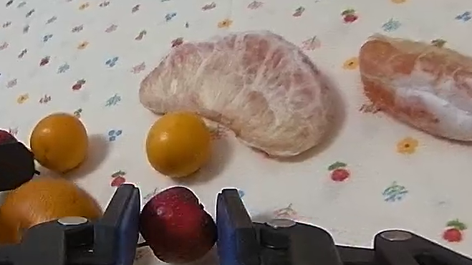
Confirm or deny: the shinier red fruit near (175, 225) is wider than 3 centimetres.
[A] No
[B] Yes
A
What's the distance to the large orange near (41, 200) from the camera position?
[A] 16.3 centimetres
[B] 23.4 centimetres
[C] 33.6 centimetres
A
How far off is the shinier red fruit near (175, 225) from whoever took this picture?
[A] 6.9 centimetres
[B] 4.0 centimetres
[C] 12.1 centimetres
[D] 21.1 centimetres
C
Let me check the distance from the shinier red fruit near (175, 225) to the large orange near (41, 200).
[A] 6.1 centimetres
[B] 8.7 centimetres
A
